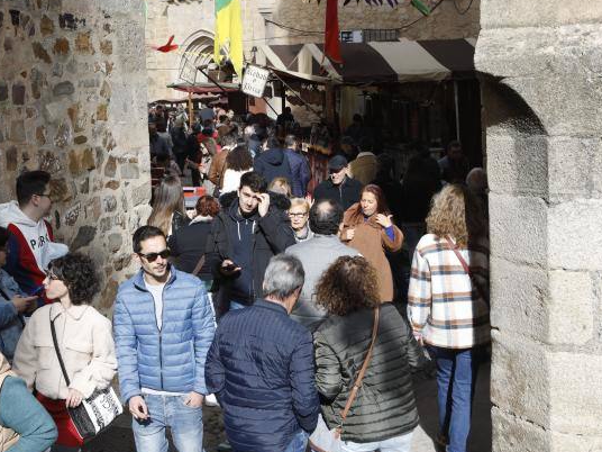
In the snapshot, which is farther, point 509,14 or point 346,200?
point 346,200

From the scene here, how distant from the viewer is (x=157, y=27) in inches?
1156

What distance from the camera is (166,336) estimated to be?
15.3 ft

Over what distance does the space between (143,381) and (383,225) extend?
2605 millimetres

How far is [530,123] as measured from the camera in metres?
4.21

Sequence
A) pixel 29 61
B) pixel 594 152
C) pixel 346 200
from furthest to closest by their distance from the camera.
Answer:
1. pixel 346 200
2. pixel 29 61
3. pixel 594 152

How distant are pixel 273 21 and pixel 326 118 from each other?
9.41 metres

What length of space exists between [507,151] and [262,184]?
8.20 feet

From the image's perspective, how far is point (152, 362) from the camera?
15.4 ft

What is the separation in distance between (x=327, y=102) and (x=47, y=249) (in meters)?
12.4

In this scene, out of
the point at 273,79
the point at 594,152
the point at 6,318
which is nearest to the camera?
the point at 594,152

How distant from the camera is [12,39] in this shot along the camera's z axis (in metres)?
6.70

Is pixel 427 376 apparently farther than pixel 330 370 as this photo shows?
Yes

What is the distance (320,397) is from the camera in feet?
13.9

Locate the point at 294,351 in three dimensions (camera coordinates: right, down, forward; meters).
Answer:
(-0.03, 0.54, 4.05)

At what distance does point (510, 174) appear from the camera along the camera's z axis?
435cm

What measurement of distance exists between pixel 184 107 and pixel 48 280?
23039 millimetres

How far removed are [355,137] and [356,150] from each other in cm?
284

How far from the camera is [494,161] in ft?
14.5

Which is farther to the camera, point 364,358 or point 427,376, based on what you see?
point 427,376

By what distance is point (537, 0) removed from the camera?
13.6 feet

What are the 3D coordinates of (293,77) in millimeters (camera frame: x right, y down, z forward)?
(-116, -2315, 14769)

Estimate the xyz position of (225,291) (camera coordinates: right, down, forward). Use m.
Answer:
(-0.53, 0.46, 6.57)
